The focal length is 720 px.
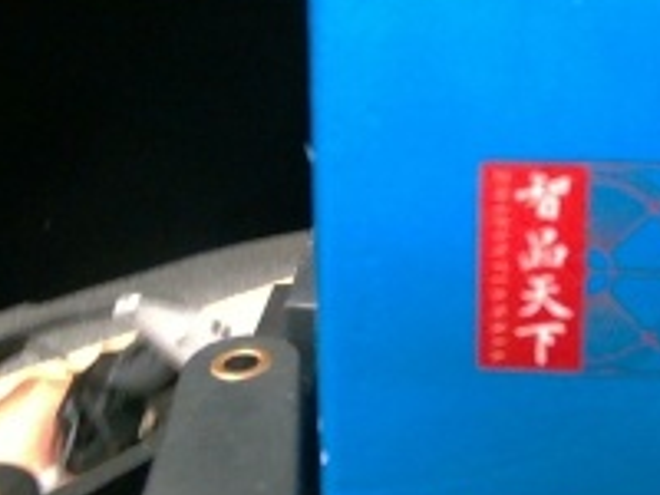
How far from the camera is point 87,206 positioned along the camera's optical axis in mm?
1259

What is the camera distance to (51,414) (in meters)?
0.382

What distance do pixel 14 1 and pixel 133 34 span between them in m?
0.190

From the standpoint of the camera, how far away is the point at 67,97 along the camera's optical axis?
114.8 centimetres

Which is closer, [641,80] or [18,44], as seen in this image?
[641,80]

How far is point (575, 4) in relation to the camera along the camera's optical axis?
49 millimetres

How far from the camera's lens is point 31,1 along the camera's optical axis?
1.045 metres

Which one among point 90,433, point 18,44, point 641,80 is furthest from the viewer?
point 18,44

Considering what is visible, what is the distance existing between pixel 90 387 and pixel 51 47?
33.80 inches

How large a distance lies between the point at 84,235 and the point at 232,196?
0.959 ft

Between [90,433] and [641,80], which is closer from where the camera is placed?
[641,80]

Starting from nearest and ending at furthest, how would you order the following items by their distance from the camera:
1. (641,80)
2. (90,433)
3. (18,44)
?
(641,80) < (90,433) < (18,44)

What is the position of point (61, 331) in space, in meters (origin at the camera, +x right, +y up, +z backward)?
(-0.203, -0.063, -0.589)

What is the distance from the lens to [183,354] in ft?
1.208

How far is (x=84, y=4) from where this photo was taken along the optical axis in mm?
1100

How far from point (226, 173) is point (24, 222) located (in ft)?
1.214

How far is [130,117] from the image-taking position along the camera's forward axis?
1240 millimetres

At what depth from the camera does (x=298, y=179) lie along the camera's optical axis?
1.539m

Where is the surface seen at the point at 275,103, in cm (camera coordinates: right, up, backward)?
(-10.3, 28.2, -141.5)

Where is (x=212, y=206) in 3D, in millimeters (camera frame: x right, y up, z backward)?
(-222, 83, -1438)

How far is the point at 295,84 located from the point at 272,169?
0.599ft
